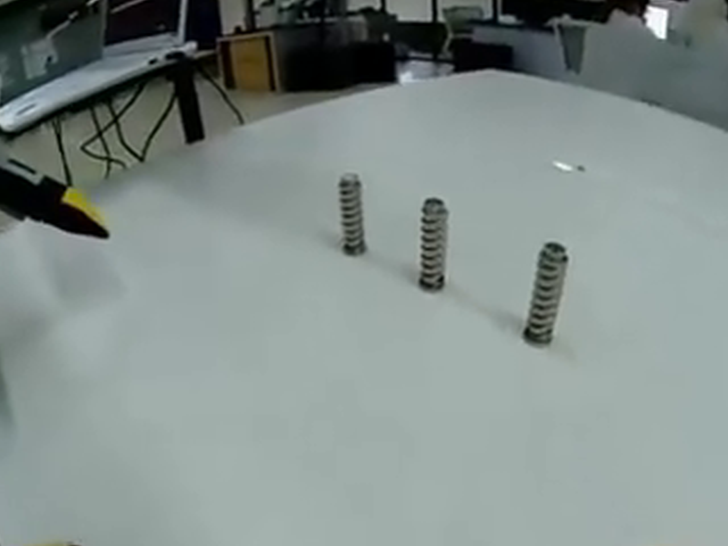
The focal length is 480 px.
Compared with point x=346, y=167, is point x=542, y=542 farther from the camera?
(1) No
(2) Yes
1
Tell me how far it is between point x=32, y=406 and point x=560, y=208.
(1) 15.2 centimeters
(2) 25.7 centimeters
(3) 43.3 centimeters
3
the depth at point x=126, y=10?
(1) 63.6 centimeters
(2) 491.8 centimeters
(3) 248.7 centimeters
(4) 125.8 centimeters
1
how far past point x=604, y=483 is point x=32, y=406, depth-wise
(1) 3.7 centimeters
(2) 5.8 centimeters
2
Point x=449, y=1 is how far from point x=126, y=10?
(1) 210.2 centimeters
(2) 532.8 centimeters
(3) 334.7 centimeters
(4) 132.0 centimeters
2
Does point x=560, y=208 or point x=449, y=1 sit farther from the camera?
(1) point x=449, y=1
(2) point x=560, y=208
1
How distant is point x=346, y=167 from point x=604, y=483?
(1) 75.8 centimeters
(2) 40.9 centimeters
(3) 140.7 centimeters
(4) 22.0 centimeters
2
